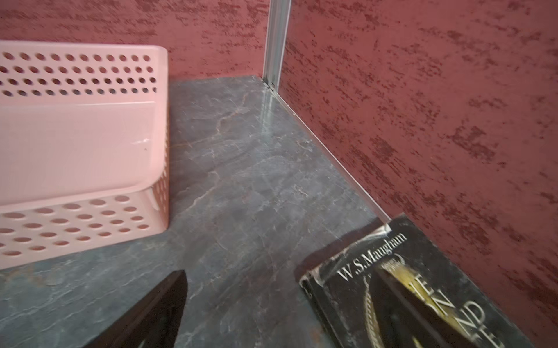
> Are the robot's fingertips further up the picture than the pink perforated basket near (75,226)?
No.
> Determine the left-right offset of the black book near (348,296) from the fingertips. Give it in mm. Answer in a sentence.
To line the gripper up with the black book near (348,296), it needs to move 64 millimetres right.
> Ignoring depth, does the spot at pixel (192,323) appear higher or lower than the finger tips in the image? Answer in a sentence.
In the image, the spot at pixel (192,323) appears lower than the finger tips.
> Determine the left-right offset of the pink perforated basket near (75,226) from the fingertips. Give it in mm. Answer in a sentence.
To line the gripper up with the pink perforated basket near (75,226), it needs to move 158 millimetres left.
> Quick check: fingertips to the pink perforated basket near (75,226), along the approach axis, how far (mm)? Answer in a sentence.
The along-axis distance from the fingertips to the pink perforated basket near (75,226) works out to 55 millimetres.
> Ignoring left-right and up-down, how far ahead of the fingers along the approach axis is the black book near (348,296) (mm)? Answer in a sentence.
The black book near (348,296) lies ahead of the gripper tips, along the gripper axis, by 47 millimetres.
